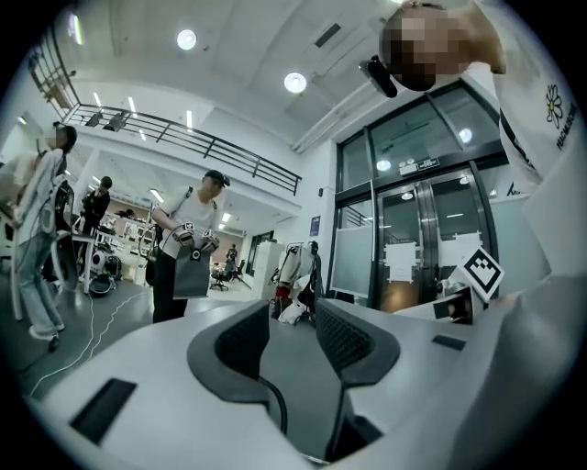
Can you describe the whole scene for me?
This is a wide fisheye view of a bright, high-ceilinged indoor space with a railed upper level and glass doors on the right. Several people are standing around, including one leaning in close at the upper right and one in a cap holding a dark grey item. The dark jaws of a gripper are in the foreground, with cables on the floor to the left.
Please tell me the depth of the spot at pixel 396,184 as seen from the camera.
The depth is 6.6 feet.
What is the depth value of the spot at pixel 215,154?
I'd estimate 9.6 feet.
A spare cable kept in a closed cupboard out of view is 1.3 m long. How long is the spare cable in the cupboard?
1.3 m
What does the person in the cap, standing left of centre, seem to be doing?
They seem to be holding or handling a dark grey bag-like item along with some handheld equipment.
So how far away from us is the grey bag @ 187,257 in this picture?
Around 2.9 feet.
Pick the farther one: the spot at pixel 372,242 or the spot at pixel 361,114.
The spot at pixel 361,114, by depth.
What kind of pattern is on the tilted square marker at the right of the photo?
It has a blocky black-and-white pattern, like a fiducial marker.
